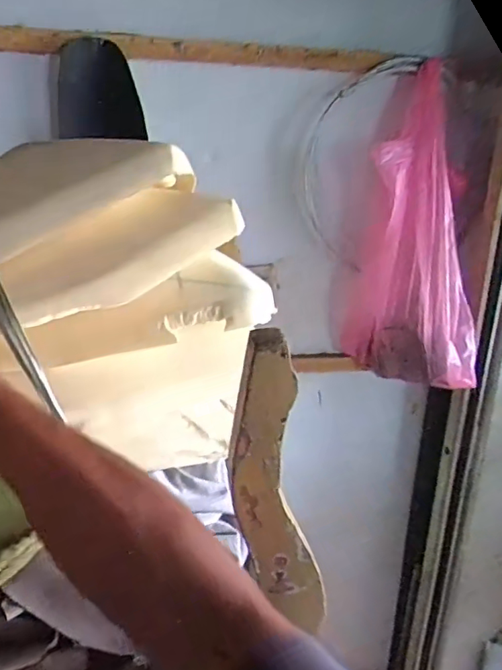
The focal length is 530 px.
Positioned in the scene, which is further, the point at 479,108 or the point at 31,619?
the point at 479,108

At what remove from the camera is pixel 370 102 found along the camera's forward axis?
819 millimetres

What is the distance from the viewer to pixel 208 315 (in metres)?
0.564

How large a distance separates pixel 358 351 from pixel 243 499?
2.076 ft

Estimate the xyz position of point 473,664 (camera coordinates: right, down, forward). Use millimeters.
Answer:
(492, 730, 1169)

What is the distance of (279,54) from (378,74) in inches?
6.12

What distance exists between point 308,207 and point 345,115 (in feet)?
0.508

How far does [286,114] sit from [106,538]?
74.3 cm

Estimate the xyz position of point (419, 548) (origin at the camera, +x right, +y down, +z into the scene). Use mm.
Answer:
(363, 462, 1141)

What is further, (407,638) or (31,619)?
(407,638)

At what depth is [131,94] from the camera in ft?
2.617

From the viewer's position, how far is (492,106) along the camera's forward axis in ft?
2.799

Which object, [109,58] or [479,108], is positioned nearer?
[109,58]

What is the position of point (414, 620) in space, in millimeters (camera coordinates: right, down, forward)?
(361, 630, 1166)

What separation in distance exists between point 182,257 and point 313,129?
436 millimetres

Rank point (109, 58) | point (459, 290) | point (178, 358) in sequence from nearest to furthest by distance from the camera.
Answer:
1. point (178, 358)
2. point (109, 58)
3. point (459, 290)

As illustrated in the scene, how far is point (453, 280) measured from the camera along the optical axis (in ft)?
2.785

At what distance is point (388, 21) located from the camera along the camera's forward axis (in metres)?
0.750

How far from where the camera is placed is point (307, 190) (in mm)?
900

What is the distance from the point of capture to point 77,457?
347 millimetres

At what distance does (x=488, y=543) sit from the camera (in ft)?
3.441

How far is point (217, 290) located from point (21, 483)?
0.947ft

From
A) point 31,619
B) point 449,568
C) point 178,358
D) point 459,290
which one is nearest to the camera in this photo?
point 31,619
